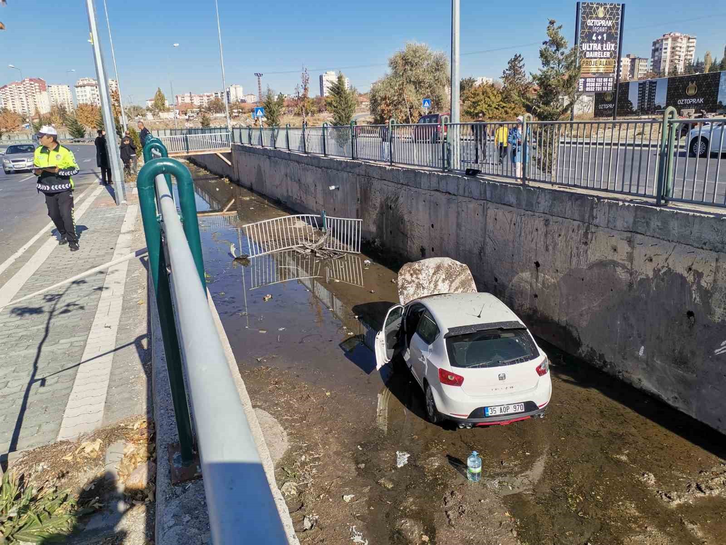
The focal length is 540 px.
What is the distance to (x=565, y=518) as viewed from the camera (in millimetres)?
5074

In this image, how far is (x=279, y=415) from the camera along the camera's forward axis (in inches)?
278

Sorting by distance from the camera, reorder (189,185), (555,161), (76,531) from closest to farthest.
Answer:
(189,185)
(76,531)
(555,161)

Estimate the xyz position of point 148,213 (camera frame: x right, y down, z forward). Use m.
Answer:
(-1.09, -0.30, 2.73)

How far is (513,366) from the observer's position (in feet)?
20.2

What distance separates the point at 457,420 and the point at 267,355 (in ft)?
12.7

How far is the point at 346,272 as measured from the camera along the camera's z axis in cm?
1398

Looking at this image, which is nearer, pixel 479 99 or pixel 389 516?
pixel 389 516

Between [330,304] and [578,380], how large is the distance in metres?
5.42

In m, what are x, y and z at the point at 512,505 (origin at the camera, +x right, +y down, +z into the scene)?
(1.47, 2.29, 5.27)

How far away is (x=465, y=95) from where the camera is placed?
44094 millimetres

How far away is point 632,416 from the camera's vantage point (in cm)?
686

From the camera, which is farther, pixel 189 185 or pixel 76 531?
pixel 76 531

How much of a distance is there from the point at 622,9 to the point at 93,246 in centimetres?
2908

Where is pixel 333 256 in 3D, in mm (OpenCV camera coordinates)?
(-850, -461, 15312)

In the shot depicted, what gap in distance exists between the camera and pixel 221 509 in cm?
68

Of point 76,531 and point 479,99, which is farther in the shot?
point 479,99

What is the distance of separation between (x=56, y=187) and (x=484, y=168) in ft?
26.6

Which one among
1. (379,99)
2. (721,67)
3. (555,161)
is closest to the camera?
(555,161)

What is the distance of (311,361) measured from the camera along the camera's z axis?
28.6 ft

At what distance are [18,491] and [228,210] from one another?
20.9 metres

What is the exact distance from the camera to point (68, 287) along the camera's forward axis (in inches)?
354

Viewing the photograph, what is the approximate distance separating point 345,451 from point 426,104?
31.4 m
